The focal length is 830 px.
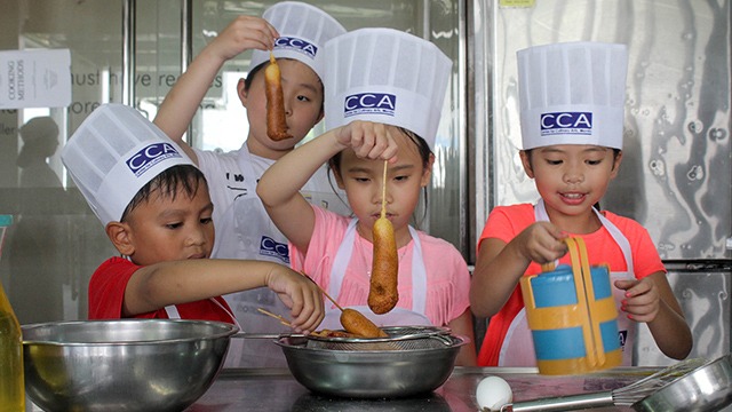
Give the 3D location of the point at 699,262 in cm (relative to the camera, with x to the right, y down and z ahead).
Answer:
(103, 17, 255)

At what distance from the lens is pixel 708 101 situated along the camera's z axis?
2527 millimetres

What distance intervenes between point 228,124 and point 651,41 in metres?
1.45

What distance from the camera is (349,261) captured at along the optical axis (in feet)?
5.53

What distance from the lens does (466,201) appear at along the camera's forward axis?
111 inches

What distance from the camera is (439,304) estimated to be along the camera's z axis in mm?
1661

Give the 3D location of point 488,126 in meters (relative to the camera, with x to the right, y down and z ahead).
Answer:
(0.38, -0.25, 2.57)

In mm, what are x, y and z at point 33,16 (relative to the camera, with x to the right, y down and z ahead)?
(-1202, -685, 2992)

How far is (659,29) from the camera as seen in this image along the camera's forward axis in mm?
2533

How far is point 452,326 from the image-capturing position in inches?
66.5

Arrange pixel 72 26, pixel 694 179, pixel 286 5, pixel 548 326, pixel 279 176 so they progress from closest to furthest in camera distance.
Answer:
pixel 548 326 < pixel 279 176 < pixel 286 5 < pixel 694 179 < pixel 72 26

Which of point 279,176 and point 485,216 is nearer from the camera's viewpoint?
point 279,176

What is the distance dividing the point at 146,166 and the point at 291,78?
48cm

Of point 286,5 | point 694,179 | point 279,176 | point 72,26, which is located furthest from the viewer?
point 72,26

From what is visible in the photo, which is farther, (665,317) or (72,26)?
(72,26)

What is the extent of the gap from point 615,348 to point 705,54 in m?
1.69

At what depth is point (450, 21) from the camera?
9.53 ft

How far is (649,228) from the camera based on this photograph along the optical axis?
2.53 m

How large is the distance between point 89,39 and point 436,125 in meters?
1.80

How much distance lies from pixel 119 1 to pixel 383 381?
2363 mm

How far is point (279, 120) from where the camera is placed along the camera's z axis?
1.71 meters

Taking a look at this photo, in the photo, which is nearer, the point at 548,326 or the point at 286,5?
the point at 548,326

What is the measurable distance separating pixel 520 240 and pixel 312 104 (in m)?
0.72
